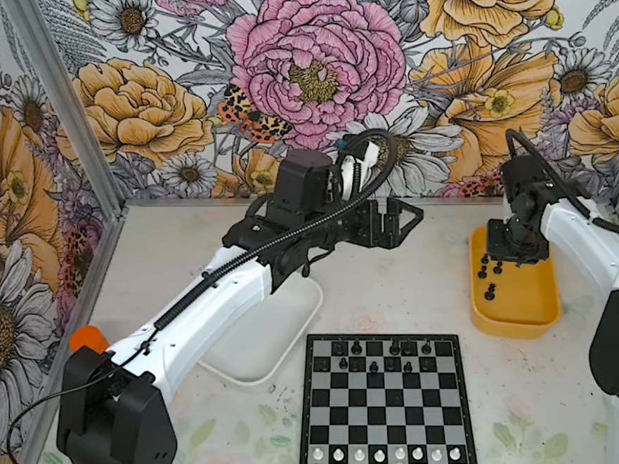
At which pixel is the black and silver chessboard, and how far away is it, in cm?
(383, 415), 89.4 cm
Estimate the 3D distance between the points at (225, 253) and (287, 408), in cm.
43.5
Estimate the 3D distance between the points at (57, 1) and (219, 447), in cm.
81.9
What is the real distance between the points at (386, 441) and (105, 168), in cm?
84.8
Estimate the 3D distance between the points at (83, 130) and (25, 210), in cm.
24.1
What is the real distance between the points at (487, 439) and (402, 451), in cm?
15.2
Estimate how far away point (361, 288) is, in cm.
109.0
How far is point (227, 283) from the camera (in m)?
0.551
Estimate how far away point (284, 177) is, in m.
0.619
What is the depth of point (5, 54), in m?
0.902
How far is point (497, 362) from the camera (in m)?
0.982
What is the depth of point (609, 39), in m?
0.996
